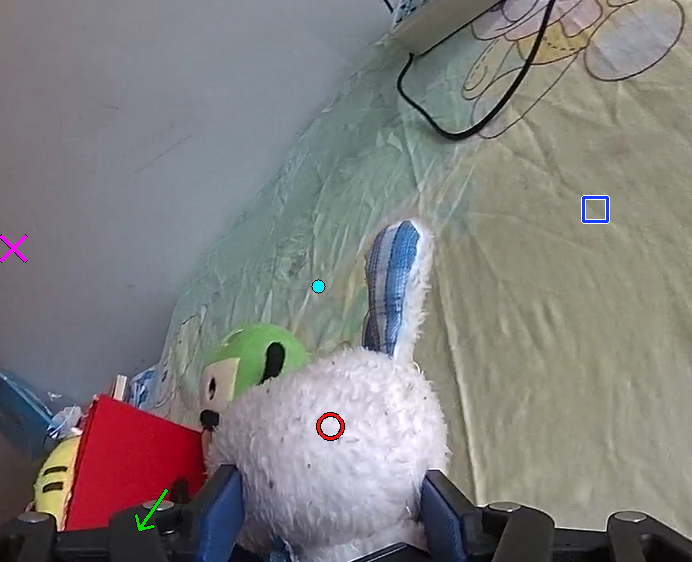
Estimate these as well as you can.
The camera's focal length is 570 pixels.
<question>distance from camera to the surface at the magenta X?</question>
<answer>81.3 cm.</answer>
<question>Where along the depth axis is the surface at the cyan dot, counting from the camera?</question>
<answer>44.6 cm.</answer>
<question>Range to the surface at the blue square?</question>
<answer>23.4 cm.</answer>
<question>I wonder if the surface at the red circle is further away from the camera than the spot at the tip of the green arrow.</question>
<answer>Yes.</answer>
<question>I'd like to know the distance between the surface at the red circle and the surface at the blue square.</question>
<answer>16.5 cm.</answer>
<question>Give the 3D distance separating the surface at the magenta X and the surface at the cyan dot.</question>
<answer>63.2 cm.</answer>
